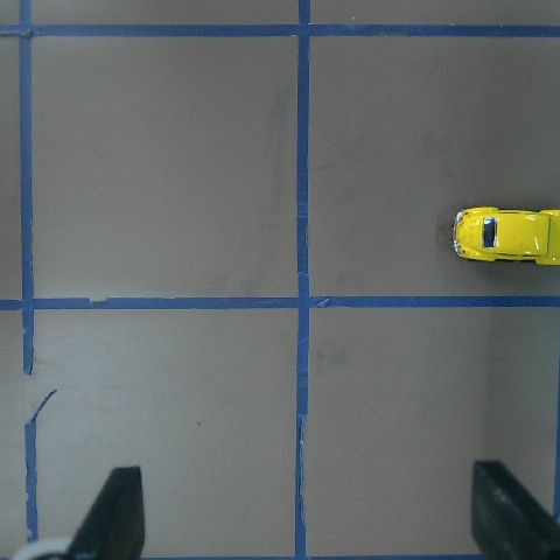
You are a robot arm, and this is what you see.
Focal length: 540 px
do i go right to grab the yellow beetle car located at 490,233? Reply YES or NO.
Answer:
YES
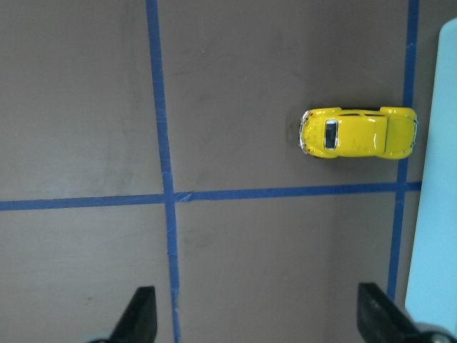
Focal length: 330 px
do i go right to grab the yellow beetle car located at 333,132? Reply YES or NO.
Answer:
YES
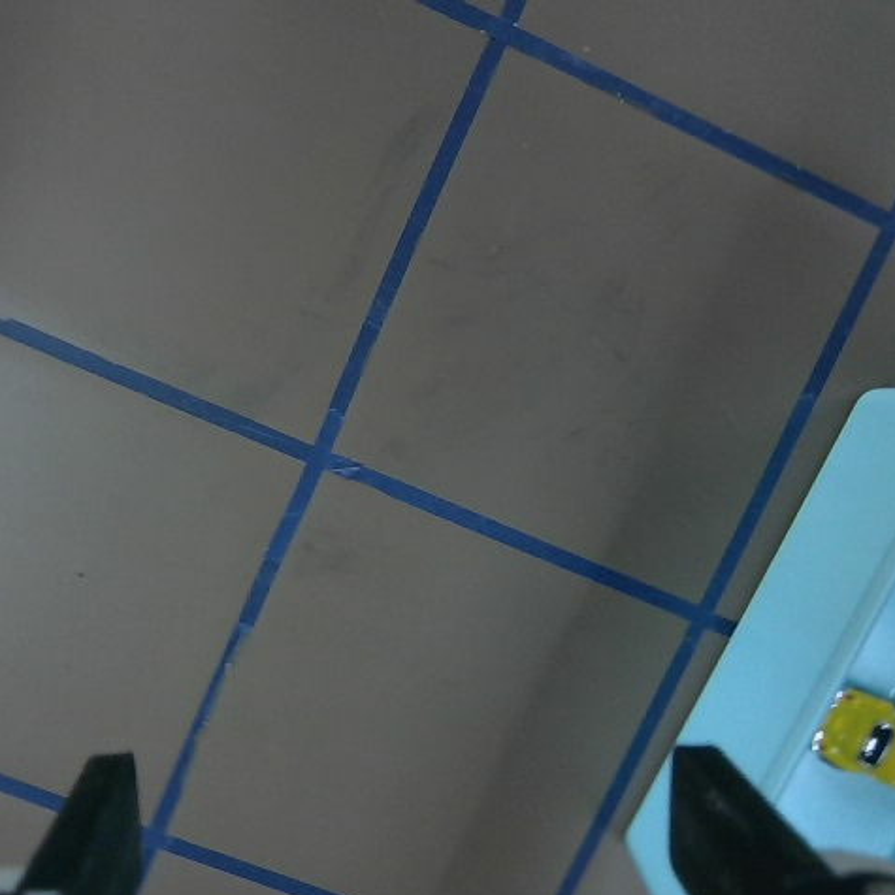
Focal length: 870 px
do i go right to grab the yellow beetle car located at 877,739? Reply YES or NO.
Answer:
YES
